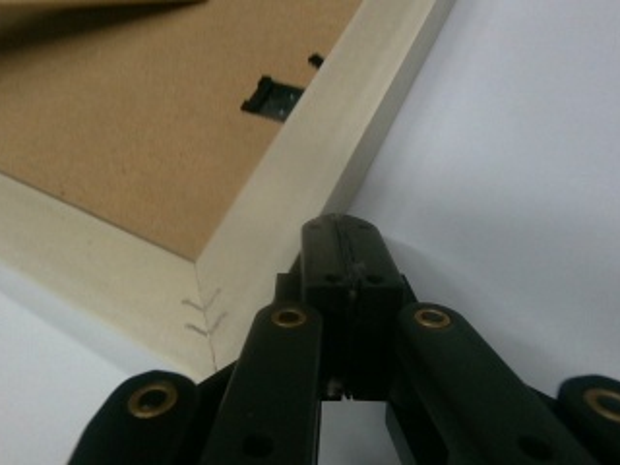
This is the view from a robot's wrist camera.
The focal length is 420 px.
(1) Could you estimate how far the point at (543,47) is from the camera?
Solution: 5.5 inches
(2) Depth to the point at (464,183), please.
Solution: 4.8 inches
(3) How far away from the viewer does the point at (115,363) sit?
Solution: 3.9 inches
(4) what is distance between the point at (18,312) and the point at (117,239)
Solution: 1.4 inches
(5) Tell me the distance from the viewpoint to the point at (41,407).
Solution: 4.3 inches
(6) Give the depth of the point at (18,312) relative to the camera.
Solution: 4.9 inches
